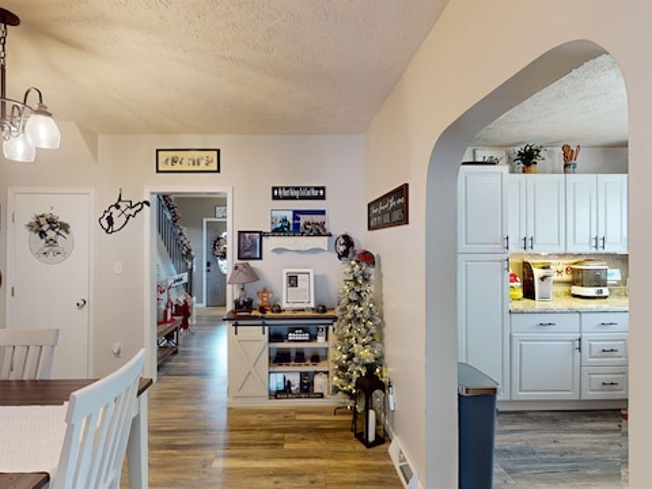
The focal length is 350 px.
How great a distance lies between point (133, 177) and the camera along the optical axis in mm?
3381

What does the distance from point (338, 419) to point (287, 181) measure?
89.0 inches

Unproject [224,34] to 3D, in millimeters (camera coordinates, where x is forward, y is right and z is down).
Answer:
(1786, -540, -1104)

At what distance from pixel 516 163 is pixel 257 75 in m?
2.71

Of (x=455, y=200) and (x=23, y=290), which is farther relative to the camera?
(x=23, y=290)

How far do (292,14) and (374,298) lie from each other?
2147 mm

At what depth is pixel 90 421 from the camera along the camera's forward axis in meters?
0.98

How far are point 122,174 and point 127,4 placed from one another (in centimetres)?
222

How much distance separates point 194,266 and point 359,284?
5954mm

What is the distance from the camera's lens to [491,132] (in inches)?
130

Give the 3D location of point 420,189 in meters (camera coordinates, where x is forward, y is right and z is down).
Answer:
(2.00, 0.52, -0.31)

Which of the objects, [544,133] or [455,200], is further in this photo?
[544,133]

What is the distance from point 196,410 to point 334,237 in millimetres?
2075

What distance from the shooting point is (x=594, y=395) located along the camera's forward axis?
10.5 feet

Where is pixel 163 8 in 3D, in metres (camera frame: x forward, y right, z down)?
(1.57, -0.77, -1.11)

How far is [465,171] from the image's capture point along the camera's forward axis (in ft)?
9.85

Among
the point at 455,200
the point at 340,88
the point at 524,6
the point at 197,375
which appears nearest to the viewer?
the point at 524,6

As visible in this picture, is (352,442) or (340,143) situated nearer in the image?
(352,442)

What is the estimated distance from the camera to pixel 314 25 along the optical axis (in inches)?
69.1

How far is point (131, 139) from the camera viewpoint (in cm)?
336

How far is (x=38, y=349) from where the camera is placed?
1.85 m

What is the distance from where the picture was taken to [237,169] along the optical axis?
346 centimetres

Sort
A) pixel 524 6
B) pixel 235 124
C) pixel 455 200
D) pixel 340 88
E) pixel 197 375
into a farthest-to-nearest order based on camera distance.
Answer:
1. pixel 197 375
2. pixel 235 124
3. pixel 340 88
4. pixel 455 200
5. pixel 524 6
